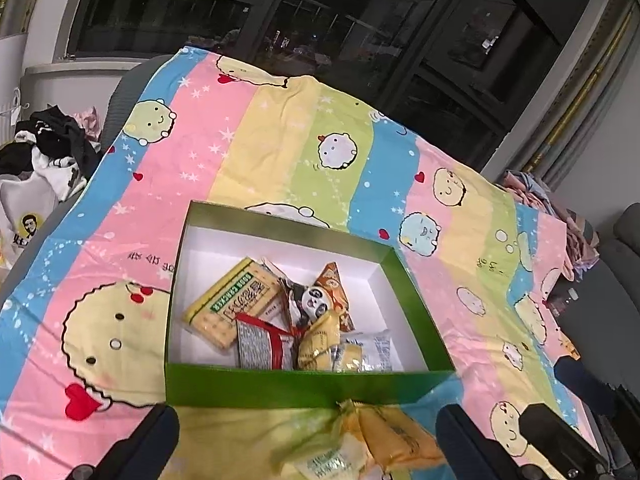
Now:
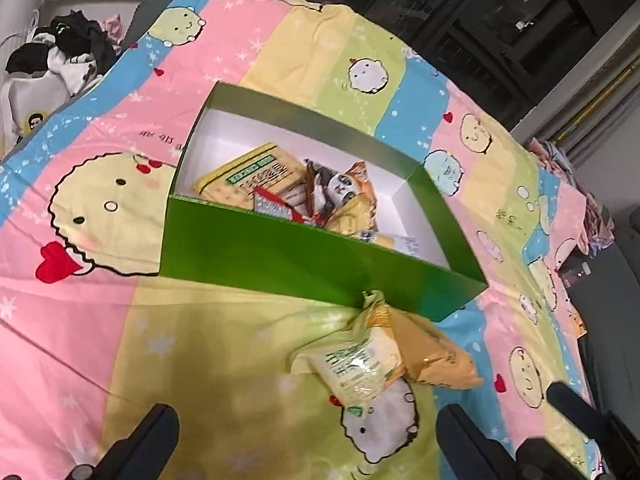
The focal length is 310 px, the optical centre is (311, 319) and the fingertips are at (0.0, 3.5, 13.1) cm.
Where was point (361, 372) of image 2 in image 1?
[336, 472]
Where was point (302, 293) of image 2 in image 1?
[286, 404]
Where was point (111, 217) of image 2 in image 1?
[118, 354]
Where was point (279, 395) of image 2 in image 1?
out of view
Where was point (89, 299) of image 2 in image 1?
[114, 431]
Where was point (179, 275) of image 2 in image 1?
[182, 403]
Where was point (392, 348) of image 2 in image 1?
[362, 449]
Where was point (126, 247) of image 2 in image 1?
[135, 381]
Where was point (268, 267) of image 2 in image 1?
[255, 393]
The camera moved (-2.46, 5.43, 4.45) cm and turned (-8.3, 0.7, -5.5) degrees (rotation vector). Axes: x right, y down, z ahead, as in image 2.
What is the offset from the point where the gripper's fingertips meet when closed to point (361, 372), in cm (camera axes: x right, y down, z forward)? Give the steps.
Match in image 1: (336, 472)
Lens distortion: too large to triangulate
Depth: about 19.2 cm
Right of the camera: about 3.2 cm
Down from the camera: about 3.4 cm
From the fingertips = (right, down, depth) - fingertips = (3.2, 3.4, 19.2) - (0.0, 3.5, 13.1) = (3.2, -0.1, 6.1) cm
If I closed now, would that point be between the fingertips? no
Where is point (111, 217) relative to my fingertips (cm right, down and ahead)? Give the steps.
Match in image 1: (118, 354)
Lens distortion: too large to triangulate
Depth: about 17.9 cm
Right of the camera: about -14.3 cm
Down from the camera: about -7.3 cm
From the fingertips = (right, down, depth) - fingertips = (-14.3, -7.3, 17.9) - (0.0, 3.5, 13.1) = (-14.3, -10.8, 4.8) cm
If I closed now, would that point be between the fingertips? no
